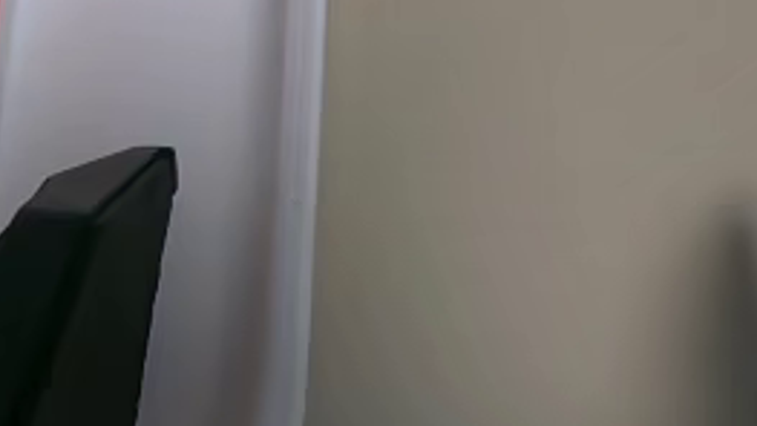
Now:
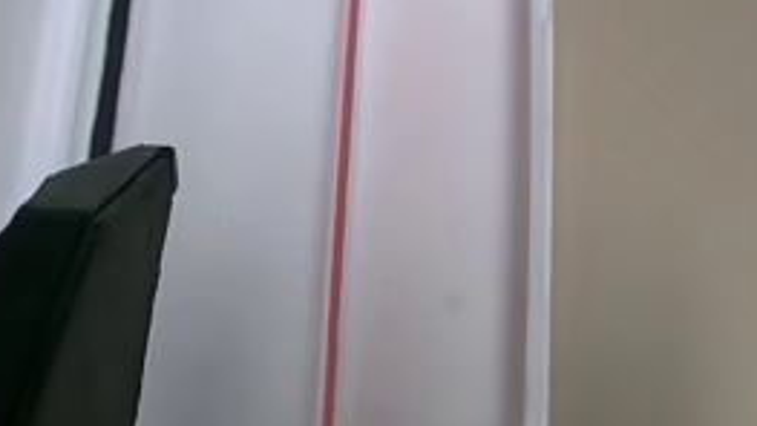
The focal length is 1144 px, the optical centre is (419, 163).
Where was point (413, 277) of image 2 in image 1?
[497, 412]
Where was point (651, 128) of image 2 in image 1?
out of view
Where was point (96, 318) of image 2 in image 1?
on the gripper
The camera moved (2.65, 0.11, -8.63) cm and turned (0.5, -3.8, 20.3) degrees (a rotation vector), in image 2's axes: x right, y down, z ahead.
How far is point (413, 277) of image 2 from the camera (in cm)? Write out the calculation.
Match in image 1: (497, 412)
Lens distortion: small
With the camera's turn undone = (497, 412) rotated by (-0.5, 3.8, -20.3) degrees = (657, 368)
Shift in x = 657 − 413 = 244 px
Pixels from centre = 657 − 419 = 238 px
Depth = (focal length × move right − pixels from centre × move ahead) / shift = (1144 × 2.65 − 238 × (-8.63)) / 244 = (3031.6 − (-2053.94)) / 244 = 5085.54 / 244 = 20.8 cm
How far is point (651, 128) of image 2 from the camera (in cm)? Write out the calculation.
Match in image 1: out of view, so can't triangulate
Depth ≈ 21.7 cm
